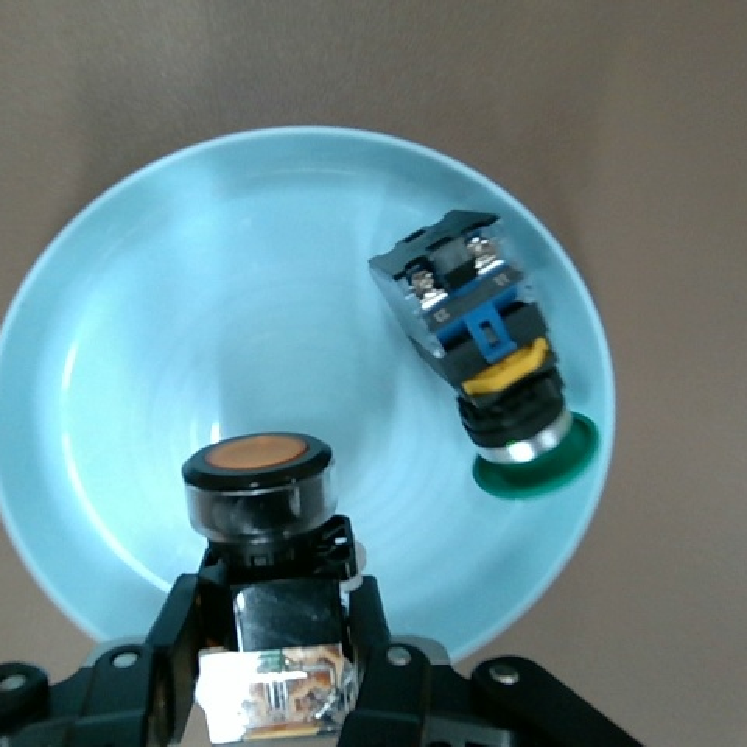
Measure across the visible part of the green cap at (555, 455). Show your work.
Real size ≈ 3.5 cm
Edge pixels: (484, 488), (596, 437)
Size in pixels = √((596 − 484)² + (488 − 437)²) = 123 px
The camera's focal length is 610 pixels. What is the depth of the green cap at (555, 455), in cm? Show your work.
Distance = focal length × real size / size in pixels = 610 × 3.5 / 123 = 17.4 cm
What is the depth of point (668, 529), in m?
0.219
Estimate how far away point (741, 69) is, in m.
0.167
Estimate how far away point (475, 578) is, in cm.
21.6
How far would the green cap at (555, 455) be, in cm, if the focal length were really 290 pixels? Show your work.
Distance = focal length × real size / size in pixels = 290 × 3.5 / 123 = 8.3 cm
